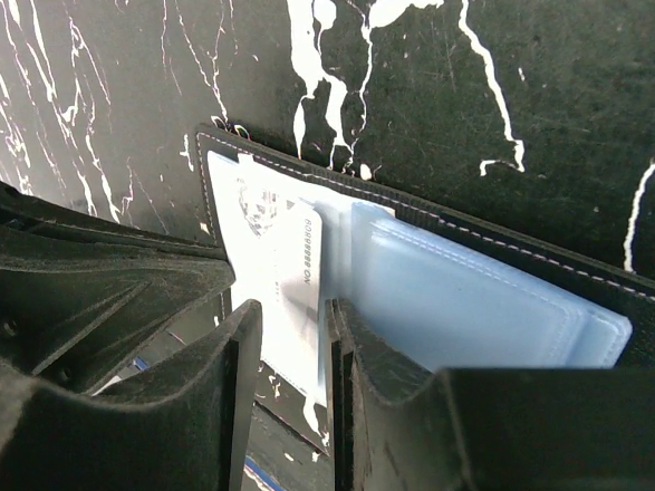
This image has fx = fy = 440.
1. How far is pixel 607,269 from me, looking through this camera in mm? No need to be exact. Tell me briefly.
Somewhere near 93 mm.
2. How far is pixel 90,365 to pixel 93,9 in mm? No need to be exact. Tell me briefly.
About 151 mm.
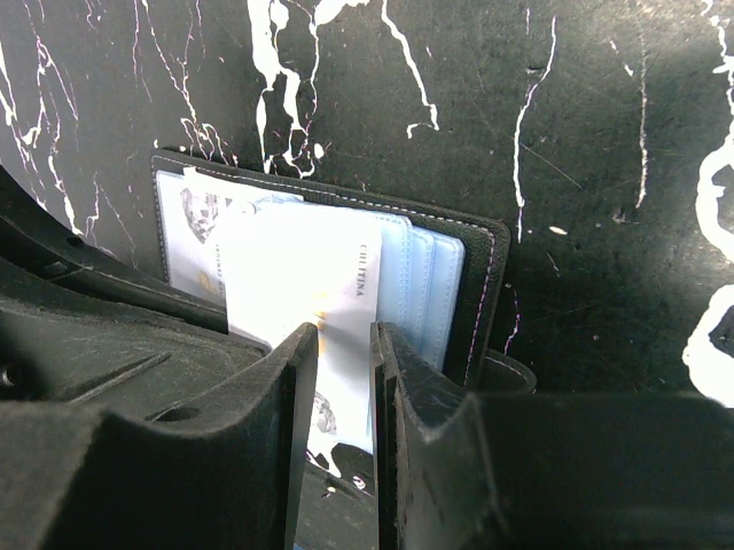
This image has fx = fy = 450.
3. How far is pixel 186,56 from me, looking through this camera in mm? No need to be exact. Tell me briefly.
Somewhere near 168 mm.
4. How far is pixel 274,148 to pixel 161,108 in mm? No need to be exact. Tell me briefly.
About 63 mm.
